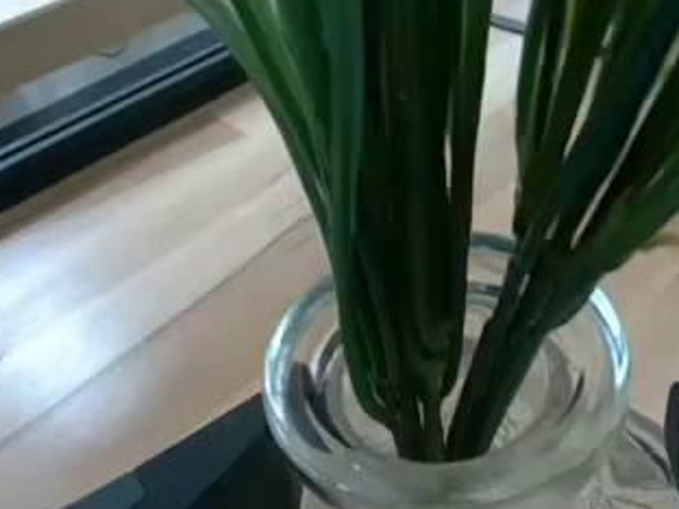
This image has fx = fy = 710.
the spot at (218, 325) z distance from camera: 279 millimetres
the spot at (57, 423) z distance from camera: 257 millimetres
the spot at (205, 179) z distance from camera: 357 millimetres
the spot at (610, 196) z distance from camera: 76 millimetres
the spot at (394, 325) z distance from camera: 87 millimetres
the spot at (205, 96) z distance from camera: 413 millimetres
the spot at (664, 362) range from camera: 227 millimetres
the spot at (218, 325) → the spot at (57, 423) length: 65 millimetres
